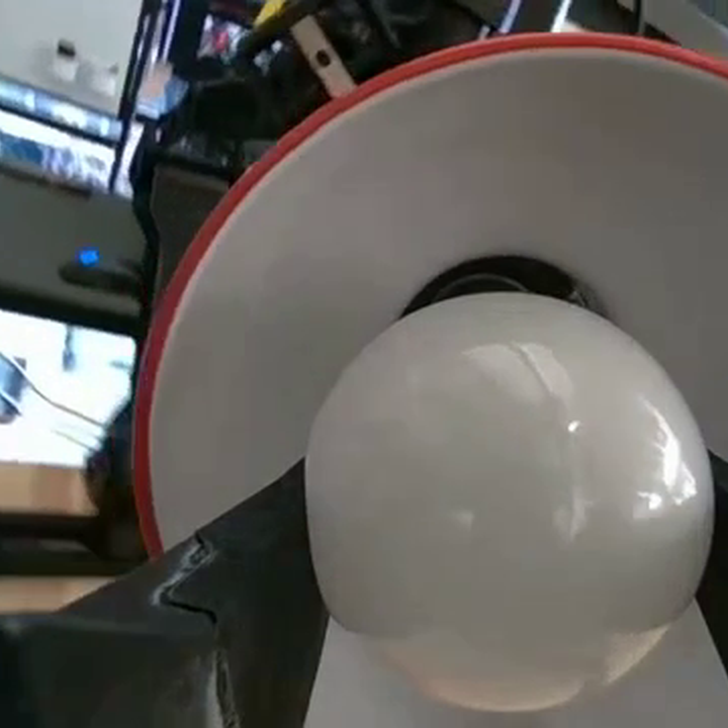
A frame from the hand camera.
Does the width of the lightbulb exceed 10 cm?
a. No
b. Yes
a
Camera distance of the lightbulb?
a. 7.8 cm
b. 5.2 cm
a
